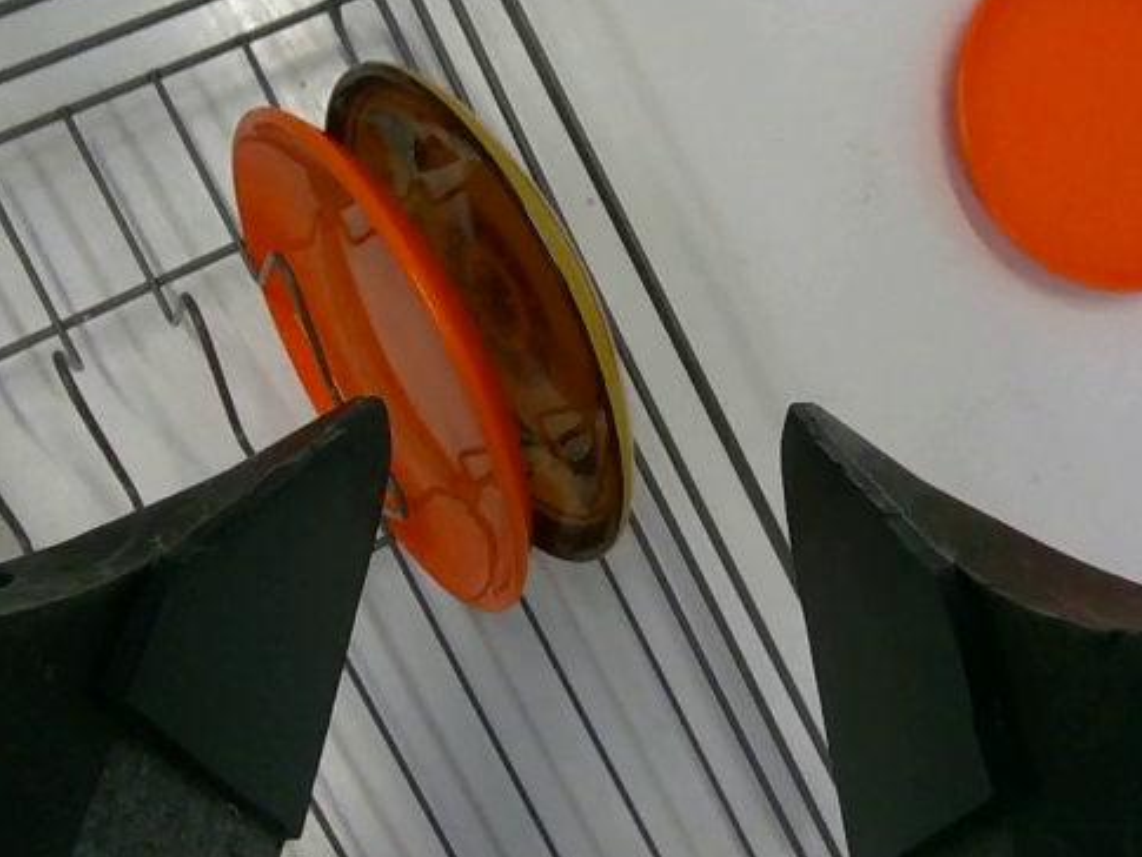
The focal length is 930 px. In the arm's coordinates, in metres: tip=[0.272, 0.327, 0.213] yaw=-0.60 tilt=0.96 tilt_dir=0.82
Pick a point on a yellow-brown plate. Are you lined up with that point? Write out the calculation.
Yellow-brown plate: pixel (528, 321)
Spot straight below the gripper: (535, 408)
Error right in the picture: about -0.003 m
Error up in the picture: about 0.020 m
Picture right, in the arm's axes = (cos(yaw), sin(yaw)) = (cos(-0.60), sin(-0.60)) = (0.825, -0.565)
Picture up, in the arm's axes = (-sin(yaw), cos(yaw)) = (0.565, 0.825)
Move = error right * picture right + error up * picture up = -0.003 * (0.825, -0.565) + 0.020 * (0.565, 0.825) = (0.009, 0.018) m
Goal = tip + move = (0.272, 0.327) + (0.009, 0.018) = (0.281, 0.345) m
Length of the move = sqrt(0.009^2 + 0.018^2) = 0.02012 m
Lined up (within 0.02 m)? 0.02012 >= 0.02, so no
